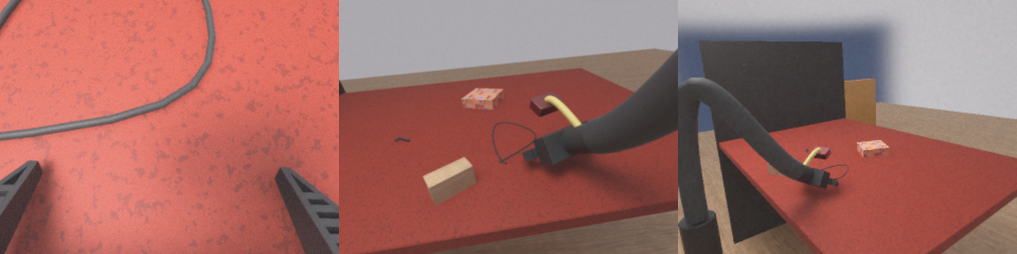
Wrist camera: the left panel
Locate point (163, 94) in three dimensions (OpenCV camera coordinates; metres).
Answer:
(-0.003, -0.016, 0.112)

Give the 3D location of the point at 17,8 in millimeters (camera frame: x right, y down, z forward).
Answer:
(-87, -68, 122)

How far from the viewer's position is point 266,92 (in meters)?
0.12

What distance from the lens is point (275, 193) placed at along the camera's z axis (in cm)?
10.2

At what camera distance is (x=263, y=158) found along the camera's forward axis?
0.11 meters

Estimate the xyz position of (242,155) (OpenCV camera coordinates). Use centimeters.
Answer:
(3.3, 1.3, 10.6)

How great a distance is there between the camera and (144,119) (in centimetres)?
10.8

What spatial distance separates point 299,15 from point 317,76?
1.55 inches

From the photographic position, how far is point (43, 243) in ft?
0.30

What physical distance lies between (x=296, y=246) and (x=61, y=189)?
0.10 meters

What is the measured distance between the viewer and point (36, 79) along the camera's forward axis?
0.11 m

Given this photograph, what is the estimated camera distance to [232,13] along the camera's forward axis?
0.13 metres

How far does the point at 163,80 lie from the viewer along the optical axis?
0.374 ft

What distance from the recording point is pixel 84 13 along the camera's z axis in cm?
12.3
